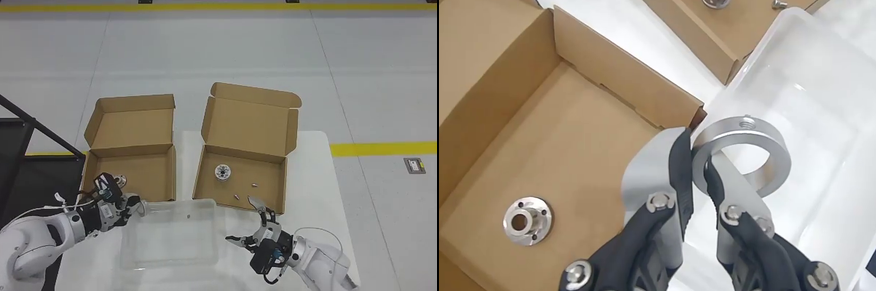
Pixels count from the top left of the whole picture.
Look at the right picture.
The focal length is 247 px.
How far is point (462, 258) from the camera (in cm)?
28.6
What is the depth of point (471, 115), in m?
0.27
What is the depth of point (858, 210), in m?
0.29
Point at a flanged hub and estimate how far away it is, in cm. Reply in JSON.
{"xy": [525, 220], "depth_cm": 29.4}
